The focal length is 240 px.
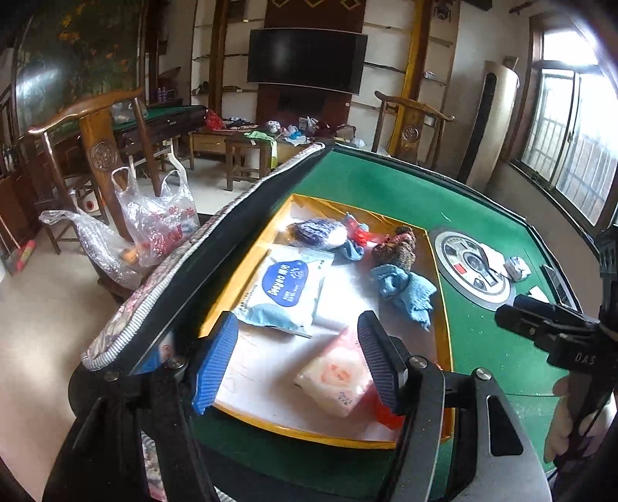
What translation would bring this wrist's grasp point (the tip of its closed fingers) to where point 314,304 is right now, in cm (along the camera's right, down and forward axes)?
(1.9, 1.9, 11.8)

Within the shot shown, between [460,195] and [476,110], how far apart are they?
5.862 ft

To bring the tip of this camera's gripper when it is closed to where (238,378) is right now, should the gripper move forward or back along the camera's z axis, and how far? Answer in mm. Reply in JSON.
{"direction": "forward", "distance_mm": 57}

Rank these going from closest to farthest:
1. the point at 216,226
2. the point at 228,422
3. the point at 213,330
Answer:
the point at 213,330
the point at 228,422
the point at 216,226

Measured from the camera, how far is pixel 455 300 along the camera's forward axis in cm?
29.1

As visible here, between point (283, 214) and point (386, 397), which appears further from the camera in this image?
point (283, 214)

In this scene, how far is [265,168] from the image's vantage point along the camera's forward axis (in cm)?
187.0

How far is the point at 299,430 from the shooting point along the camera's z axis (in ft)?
0.50

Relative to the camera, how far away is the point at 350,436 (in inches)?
6.10

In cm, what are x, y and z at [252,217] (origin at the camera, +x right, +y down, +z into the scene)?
(-6.9, -5.8, 36.9)

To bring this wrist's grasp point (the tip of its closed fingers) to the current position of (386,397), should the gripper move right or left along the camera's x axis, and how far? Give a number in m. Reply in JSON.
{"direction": "right", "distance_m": 0.032}

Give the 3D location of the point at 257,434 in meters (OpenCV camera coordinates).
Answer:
(-0.033, 0.150, 0.154)

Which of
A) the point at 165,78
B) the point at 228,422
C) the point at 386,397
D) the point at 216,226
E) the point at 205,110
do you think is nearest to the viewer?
the point at 386,397

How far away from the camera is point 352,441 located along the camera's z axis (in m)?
0.13

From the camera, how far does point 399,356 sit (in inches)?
2.99

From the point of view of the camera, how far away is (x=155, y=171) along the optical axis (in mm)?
714

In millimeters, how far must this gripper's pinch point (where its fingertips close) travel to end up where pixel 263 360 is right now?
103

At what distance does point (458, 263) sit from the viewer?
355mm

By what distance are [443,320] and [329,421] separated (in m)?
0.16

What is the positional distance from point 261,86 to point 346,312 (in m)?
2.81

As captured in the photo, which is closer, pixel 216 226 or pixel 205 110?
pixel 216 226

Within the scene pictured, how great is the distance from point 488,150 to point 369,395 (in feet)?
7.62

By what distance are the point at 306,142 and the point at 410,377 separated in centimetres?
238.3

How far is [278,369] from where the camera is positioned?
0.658ft

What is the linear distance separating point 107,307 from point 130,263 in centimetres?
71.2

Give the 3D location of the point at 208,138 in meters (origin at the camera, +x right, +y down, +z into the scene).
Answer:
(-0.999, -1.310, 2.355)

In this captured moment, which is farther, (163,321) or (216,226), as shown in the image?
(216,226)
